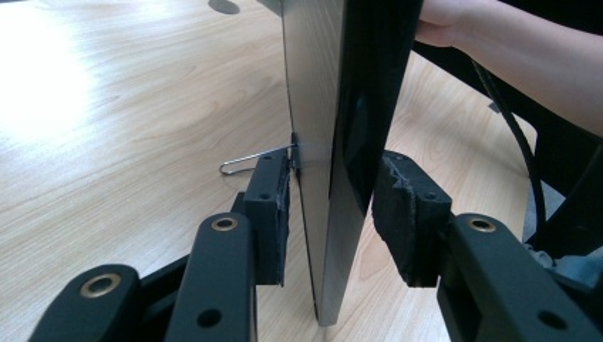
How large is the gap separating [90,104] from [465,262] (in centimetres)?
32.7

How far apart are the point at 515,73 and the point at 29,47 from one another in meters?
0.524

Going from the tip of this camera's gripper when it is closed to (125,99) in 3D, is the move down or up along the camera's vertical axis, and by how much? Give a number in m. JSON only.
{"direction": "up", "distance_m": 0.072}

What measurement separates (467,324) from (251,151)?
0.847 ft

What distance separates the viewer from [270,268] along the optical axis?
0.084 m

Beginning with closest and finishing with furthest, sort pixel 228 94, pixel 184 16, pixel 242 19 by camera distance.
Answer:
pixel 228 94 < pixel 184 16 < pixel 242 19

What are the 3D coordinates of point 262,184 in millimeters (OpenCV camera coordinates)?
(-11, 4, 88)

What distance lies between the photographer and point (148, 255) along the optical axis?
0.216 metres

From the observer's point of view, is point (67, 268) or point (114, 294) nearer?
point (114, 294)

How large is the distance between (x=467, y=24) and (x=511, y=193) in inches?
8.50

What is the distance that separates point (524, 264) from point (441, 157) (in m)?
0.366

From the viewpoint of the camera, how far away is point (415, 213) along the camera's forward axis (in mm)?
80

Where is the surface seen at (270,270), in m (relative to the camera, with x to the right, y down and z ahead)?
(-0.008, 0.027, 0.084)

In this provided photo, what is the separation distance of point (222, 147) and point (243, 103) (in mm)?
74

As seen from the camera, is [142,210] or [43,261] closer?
[43,261]

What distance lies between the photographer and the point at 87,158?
24.8cm

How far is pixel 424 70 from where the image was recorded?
549 mm

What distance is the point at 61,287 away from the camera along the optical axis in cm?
18.9

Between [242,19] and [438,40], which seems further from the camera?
[242,19]

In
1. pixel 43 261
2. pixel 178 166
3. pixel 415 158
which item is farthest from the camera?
pixel 415 158

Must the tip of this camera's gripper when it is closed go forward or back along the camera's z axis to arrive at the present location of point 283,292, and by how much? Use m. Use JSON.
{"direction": "forward", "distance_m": 0.115}

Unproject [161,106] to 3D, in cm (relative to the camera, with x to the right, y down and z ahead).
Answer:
(-14.0, -6.5, 30.8)

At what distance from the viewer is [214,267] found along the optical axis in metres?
0.060

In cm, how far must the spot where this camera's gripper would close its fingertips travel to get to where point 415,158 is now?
29.9

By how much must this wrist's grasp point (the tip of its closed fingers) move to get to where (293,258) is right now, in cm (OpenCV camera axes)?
(-1.6, 6.8, 13.4)

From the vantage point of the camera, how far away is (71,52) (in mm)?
318

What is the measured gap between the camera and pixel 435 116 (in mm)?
458
